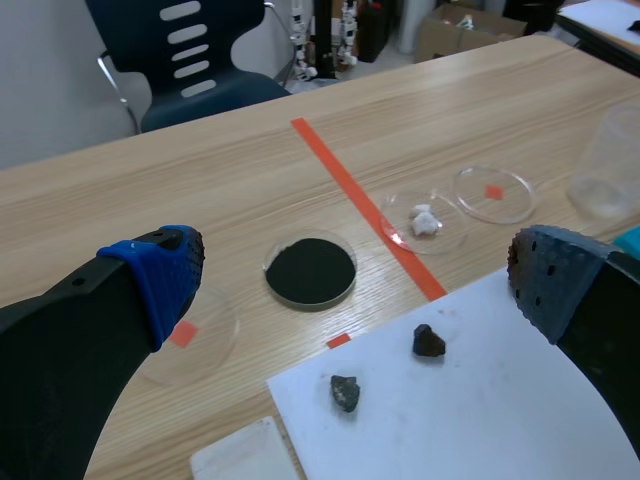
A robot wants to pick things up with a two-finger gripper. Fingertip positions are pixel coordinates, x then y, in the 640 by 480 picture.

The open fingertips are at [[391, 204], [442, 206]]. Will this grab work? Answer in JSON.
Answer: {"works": false, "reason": "slips"}

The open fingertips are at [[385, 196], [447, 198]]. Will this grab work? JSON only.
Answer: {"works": false, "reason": "misses"}

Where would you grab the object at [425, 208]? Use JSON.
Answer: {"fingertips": [[390, 223], [454, 222]]}

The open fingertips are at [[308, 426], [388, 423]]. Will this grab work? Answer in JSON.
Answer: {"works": false, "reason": "slips"}

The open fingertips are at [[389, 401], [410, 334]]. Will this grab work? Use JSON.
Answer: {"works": false, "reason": "misses"}

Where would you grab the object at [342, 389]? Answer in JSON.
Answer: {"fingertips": [[318, 397], [372, 393]]}

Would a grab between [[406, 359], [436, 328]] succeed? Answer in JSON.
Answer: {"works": true}

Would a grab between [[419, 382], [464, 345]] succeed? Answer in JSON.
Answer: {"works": false, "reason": "slips"}

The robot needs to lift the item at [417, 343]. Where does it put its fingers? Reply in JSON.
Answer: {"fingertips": [[398, 322], [456, 372]]}

